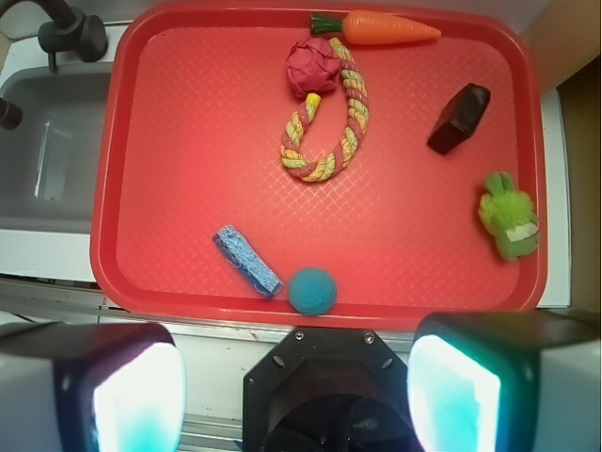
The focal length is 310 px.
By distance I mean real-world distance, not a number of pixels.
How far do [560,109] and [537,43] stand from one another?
0.07 meters

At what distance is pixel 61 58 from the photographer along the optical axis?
1.028 feet

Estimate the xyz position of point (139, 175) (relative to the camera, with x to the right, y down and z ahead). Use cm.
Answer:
(-13.7, -5.2, 28.7)

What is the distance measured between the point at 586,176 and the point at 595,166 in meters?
0.01

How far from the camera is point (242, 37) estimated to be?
29.9cm

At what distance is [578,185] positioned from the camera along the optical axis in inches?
10.53

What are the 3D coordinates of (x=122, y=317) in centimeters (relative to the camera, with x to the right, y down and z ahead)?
(-15.5, 8.3, 28.9)

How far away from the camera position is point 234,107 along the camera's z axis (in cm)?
29.2

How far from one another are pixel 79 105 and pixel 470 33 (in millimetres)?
408

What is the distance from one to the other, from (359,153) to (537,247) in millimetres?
175

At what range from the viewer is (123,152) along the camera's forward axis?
0.950 ft

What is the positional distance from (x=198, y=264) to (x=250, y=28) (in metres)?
0.24

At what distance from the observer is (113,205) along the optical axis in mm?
282

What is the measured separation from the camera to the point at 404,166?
28.1 centimetres

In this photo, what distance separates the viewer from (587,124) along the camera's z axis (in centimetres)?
25.7

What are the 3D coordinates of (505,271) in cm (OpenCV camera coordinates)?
(19.9, 3.7, 27.0)

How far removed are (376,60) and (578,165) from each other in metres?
0.22

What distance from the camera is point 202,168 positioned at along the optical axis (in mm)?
287
